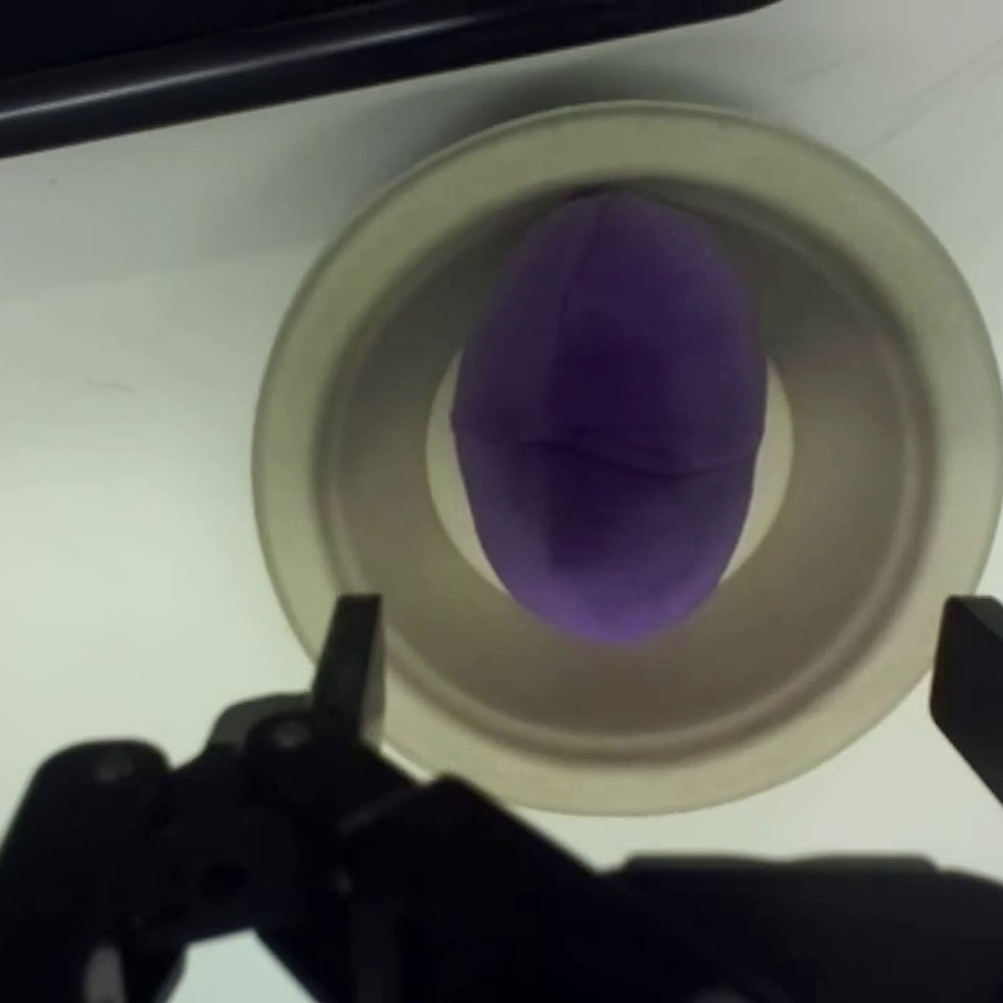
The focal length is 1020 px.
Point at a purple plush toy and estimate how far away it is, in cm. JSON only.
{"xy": [610, 418], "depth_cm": 18.0}
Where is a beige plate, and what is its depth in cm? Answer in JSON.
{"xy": [956, 460], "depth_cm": 21.8}
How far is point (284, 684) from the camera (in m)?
0.280
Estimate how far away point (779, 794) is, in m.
0.282
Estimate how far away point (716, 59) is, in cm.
22.2
